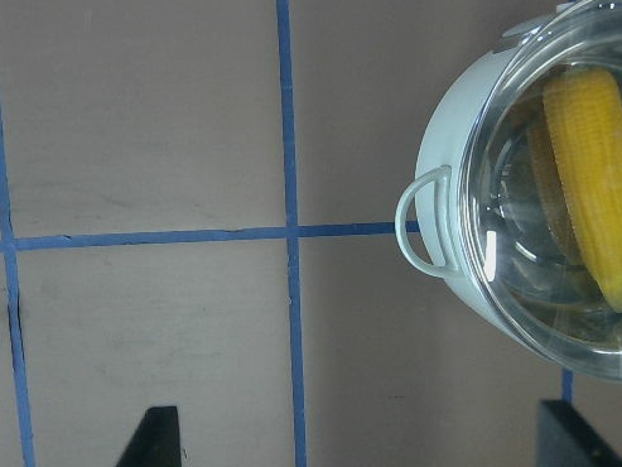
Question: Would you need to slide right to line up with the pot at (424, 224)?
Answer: Yes

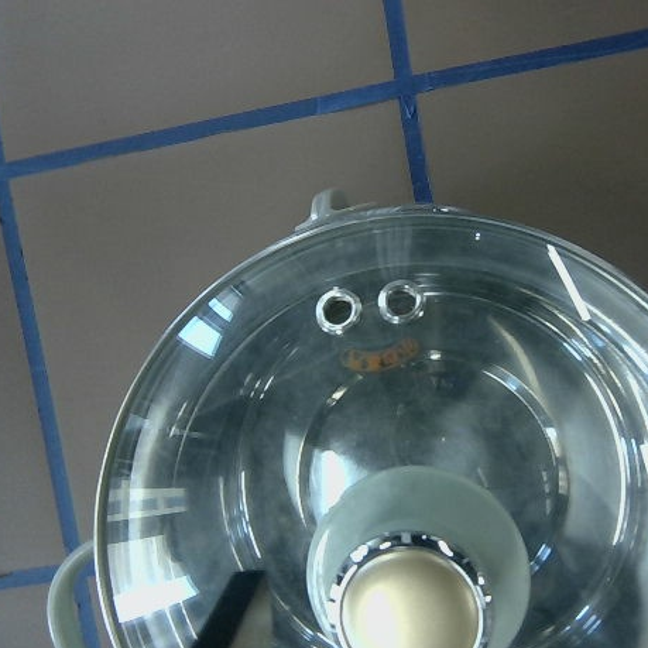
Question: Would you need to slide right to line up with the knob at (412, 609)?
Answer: No

